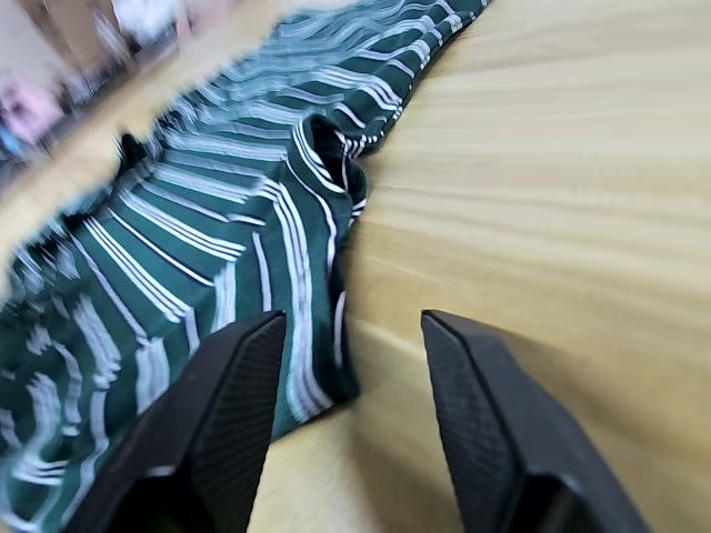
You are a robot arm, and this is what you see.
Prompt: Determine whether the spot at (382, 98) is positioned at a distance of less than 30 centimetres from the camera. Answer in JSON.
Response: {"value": true}

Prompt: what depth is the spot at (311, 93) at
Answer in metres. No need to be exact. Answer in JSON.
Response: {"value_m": 0.24}

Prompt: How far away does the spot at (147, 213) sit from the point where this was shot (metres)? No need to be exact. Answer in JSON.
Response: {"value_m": 0.27}

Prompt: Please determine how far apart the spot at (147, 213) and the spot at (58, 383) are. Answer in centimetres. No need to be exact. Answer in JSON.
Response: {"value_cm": 14}

